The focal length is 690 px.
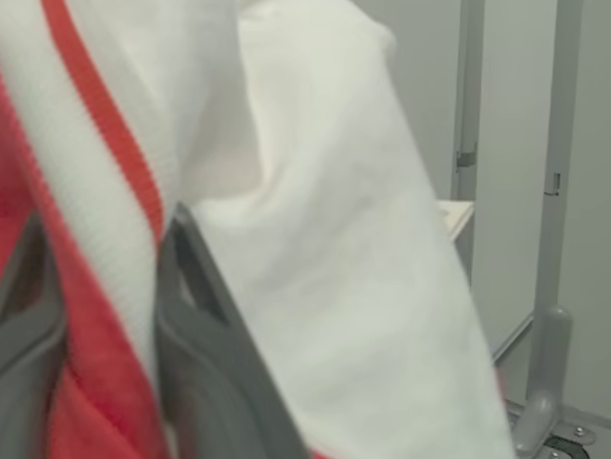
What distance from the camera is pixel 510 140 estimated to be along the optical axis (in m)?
1.09

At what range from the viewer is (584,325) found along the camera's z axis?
40.43 inches

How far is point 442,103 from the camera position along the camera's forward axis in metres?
0.99

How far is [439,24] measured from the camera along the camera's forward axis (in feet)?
3.08

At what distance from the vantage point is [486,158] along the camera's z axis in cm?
110.0

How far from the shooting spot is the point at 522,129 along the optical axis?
1093mm
